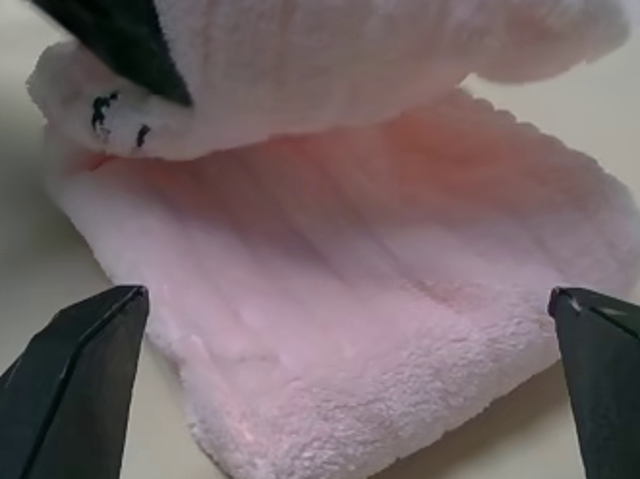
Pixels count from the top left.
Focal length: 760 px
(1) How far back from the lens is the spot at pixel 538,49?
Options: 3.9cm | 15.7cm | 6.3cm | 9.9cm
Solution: 15.7cm
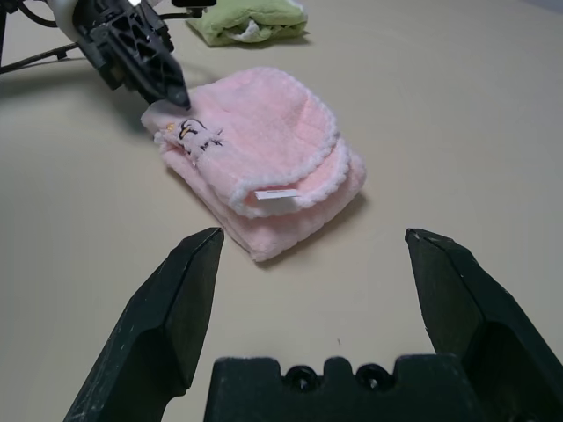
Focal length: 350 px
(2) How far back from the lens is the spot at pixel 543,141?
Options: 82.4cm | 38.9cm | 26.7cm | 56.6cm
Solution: 38.9cm
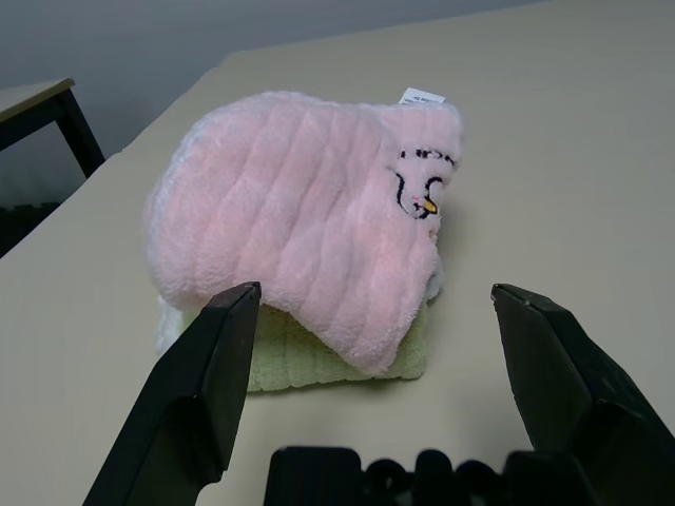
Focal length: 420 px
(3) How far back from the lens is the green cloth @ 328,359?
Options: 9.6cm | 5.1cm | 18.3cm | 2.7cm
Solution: 18.3cm
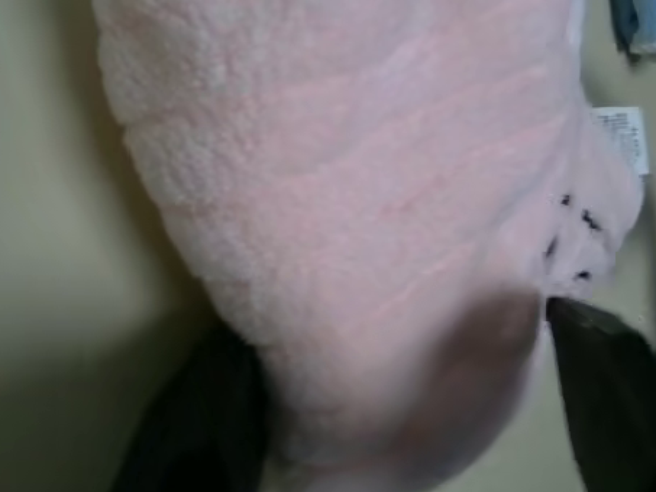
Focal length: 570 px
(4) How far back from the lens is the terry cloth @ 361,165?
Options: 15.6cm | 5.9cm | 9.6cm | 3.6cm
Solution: 9.6cm
